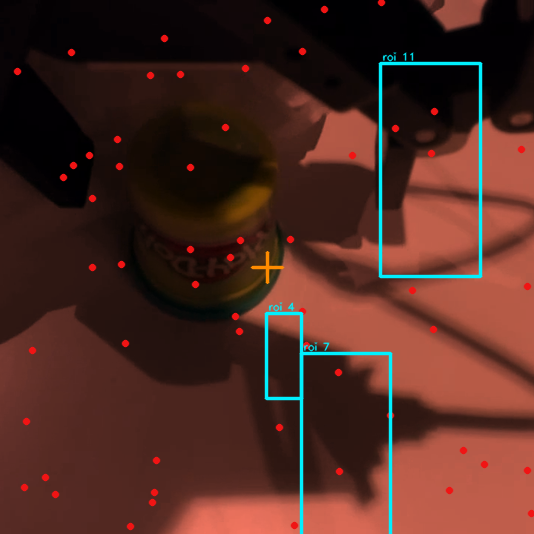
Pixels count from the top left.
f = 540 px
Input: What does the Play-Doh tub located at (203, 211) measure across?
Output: 3.5cm
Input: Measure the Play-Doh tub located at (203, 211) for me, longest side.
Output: 6.9cm
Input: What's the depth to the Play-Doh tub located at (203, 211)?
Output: 13.5cm
